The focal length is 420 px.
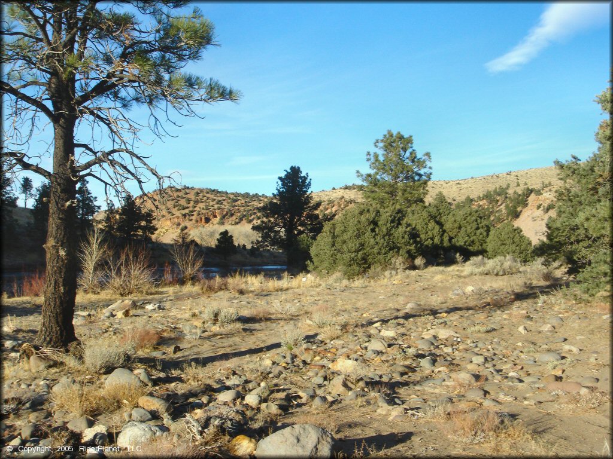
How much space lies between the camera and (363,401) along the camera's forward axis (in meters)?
5.13

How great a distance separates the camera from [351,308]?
429 inches

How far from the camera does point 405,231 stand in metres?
20.8

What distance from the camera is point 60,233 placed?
6.20 metres

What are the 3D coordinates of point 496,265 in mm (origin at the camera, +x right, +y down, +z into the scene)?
(7854, 1472, 17562)

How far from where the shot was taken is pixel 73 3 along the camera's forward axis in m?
5.81

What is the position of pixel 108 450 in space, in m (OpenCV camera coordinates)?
(-1.77, 1.99, 3.81)

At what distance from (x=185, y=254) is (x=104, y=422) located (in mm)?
15538

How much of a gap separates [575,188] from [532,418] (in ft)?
22.4

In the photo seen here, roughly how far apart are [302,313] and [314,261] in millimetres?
9926

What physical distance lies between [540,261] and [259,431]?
49.9 ft

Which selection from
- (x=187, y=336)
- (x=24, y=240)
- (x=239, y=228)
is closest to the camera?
(x=187, y=336)

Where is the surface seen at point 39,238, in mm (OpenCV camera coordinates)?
(-21816, 708, 34688)

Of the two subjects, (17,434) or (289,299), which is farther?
(289,299)

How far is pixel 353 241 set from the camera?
62.0 ft

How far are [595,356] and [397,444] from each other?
3879 mm

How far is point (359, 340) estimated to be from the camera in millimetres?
7695

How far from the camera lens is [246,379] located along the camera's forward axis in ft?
19.3

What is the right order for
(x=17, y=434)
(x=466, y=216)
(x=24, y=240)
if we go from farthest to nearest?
(x=24, y=240), (x=466, y=216), (x=17, y=434)

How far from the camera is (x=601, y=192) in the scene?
26.4 feet

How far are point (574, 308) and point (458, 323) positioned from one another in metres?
2.45

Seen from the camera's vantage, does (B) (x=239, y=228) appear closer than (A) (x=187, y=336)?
No

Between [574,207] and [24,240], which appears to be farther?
[24,240]
